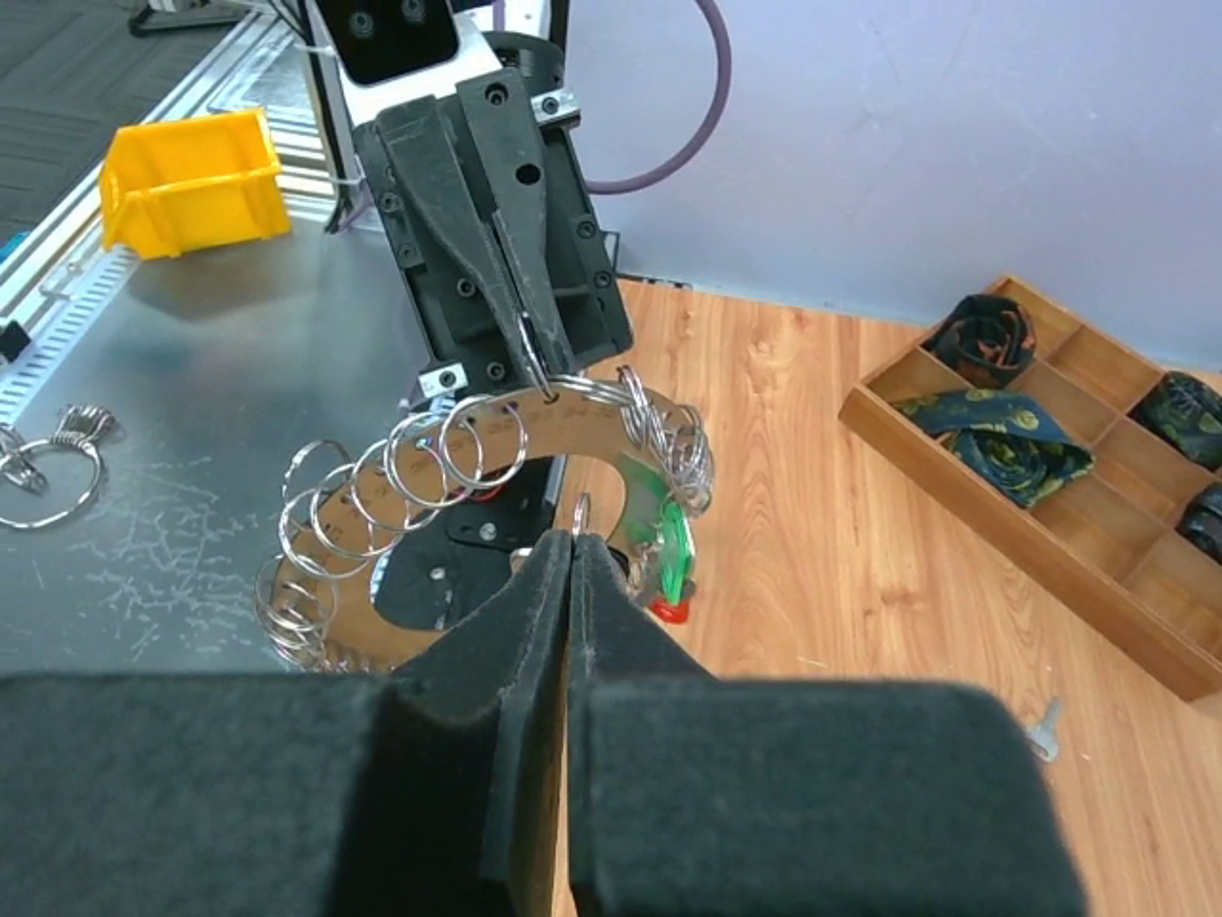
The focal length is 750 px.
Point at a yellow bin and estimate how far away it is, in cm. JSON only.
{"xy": [188, 186], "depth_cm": 70.0}
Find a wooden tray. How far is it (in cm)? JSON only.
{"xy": [1100, 543], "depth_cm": 62.7}
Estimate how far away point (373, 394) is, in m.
0.672
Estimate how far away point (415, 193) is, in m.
0.230
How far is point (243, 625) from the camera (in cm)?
53.7
